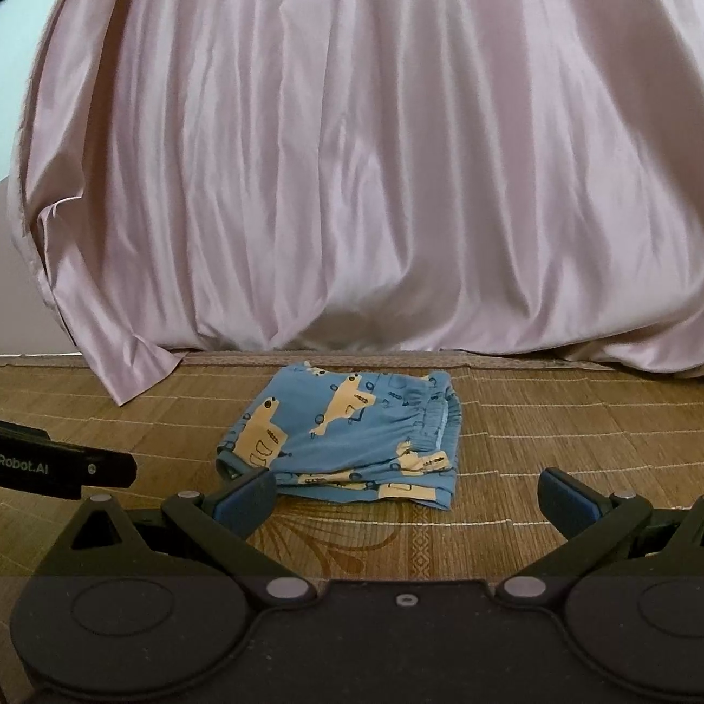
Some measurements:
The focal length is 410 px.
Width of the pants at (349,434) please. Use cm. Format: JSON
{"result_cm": 19.4}
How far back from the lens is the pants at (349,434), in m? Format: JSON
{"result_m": 0.343}
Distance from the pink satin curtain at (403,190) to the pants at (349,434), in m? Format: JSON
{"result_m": 0.297}
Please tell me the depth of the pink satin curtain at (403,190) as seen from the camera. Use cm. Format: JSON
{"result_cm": 45.1}
